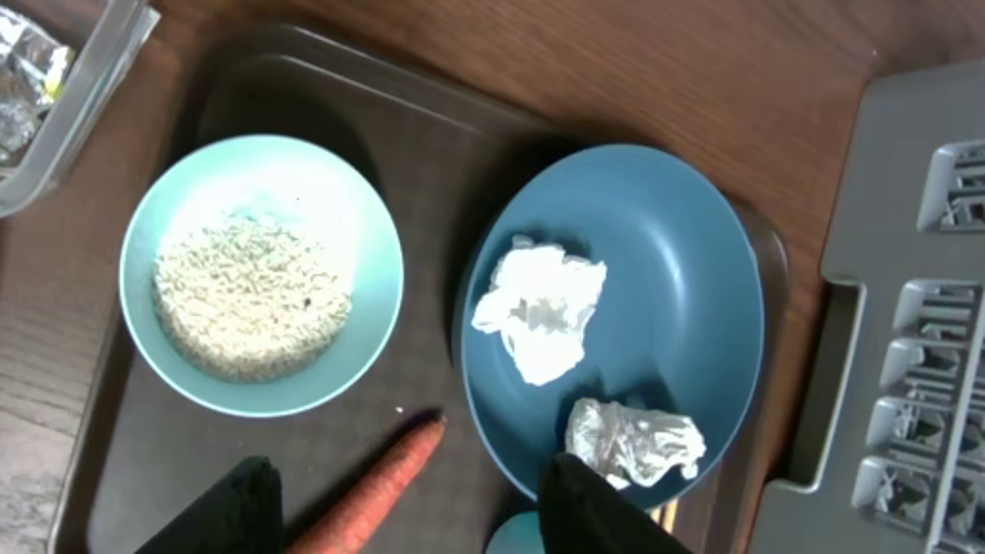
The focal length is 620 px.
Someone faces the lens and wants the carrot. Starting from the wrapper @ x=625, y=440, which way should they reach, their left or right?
Right.
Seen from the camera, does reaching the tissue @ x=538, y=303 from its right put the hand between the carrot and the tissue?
No.
